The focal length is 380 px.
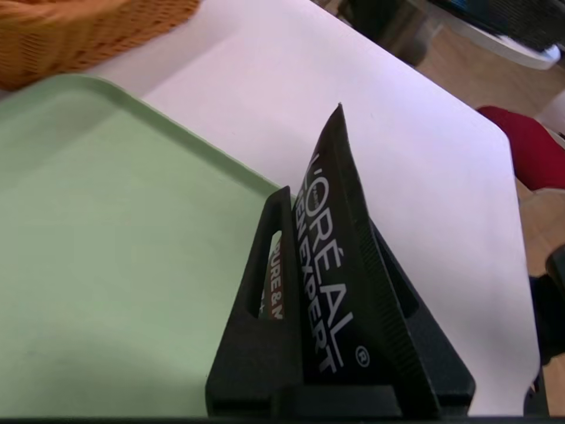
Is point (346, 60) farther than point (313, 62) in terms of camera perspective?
Yes

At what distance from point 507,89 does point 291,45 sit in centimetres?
257.2

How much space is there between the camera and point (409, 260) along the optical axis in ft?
1.025

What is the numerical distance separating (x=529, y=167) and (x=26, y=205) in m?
1.257

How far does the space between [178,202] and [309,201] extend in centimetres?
16.6

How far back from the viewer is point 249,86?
0.365 meters

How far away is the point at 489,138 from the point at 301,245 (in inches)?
20.31

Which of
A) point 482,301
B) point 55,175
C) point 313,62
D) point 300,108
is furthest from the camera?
point 313,62

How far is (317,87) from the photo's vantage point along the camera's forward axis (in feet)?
1.356

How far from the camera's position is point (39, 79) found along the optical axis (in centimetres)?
25.5

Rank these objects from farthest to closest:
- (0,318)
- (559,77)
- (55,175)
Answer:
(559,77)
(55,175)
(0,318)

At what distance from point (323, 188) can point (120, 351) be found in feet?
0.483

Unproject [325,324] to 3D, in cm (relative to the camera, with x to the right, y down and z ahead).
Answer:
(1.0, 2.6, 8.7)

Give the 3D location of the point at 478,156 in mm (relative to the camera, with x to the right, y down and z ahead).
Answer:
(246, -69, 474)

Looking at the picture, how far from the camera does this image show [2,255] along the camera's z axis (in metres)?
0.190

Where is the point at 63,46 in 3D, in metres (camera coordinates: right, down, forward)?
(-0.141, -0.106, 0.242)

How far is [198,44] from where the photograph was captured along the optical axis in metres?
0.371

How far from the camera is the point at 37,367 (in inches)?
6.67

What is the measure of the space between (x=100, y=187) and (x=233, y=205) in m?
0.086

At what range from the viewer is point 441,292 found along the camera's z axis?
12.02 inches

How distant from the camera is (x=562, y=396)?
1294 millimetres

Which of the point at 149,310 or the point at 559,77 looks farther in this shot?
the point at 559,77

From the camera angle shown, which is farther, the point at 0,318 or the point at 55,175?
the point at 55,175
